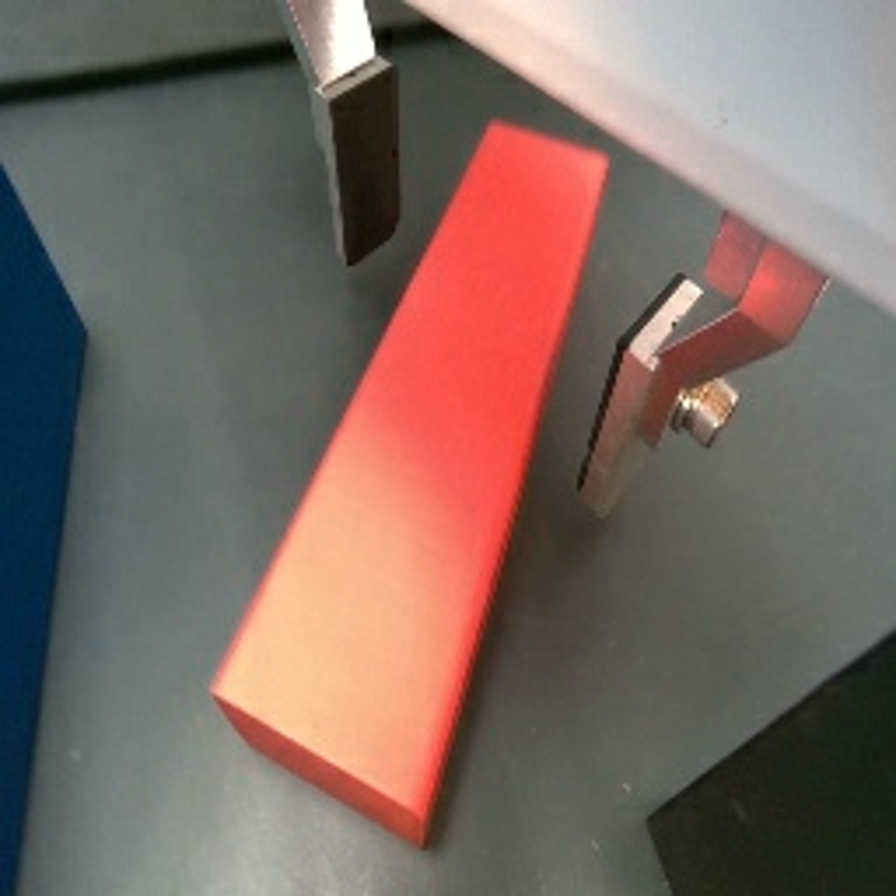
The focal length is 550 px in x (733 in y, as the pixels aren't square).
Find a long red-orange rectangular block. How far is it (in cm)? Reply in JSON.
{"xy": [351, 663], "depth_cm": 9.6}
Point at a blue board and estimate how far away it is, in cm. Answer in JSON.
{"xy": [43, 334], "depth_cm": 13.8}
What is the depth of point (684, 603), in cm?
13.0
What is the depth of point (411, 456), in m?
0.116
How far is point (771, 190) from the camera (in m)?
0.061
